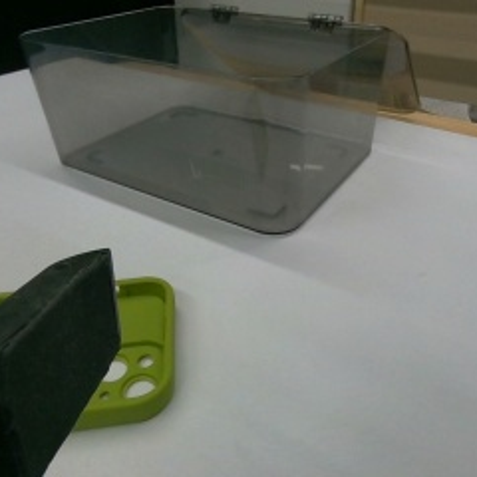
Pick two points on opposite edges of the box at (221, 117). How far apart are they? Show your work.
Actual size ~ 25.0 cm
Edge pixels: (43, 102), (371, 131)
Size in pixels = sqrt((371 - 43)**2 + (131 - 102)**2) = 329 px
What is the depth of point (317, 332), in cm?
20.8
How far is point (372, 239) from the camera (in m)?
0.270
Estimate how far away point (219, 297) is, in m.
0.228
